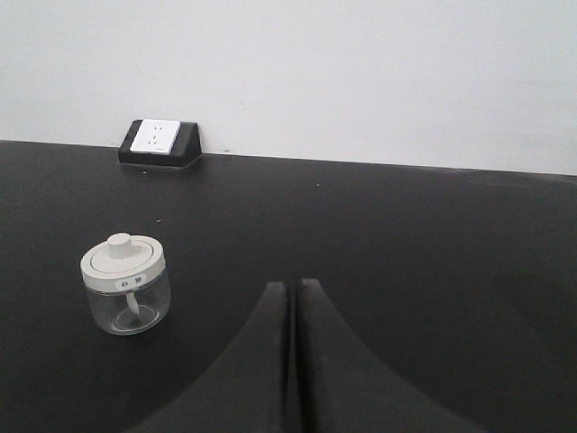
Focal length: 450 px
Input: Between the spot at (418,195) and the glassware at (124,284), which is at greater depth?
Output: The spot at (418,195)
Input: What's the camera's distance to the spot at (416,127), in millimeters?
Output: About 845 mm
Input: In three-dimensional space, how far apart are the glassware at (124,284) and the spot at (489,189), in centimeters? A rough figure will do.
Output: About 61 cm
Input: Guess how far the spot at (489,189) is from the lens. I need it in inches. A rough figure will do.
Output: About 30 in
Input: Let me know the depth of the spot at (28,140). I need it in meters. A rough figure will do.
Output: About 1.07 m
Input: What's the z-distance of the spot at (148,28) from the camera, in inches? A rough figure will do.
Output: About 35 in
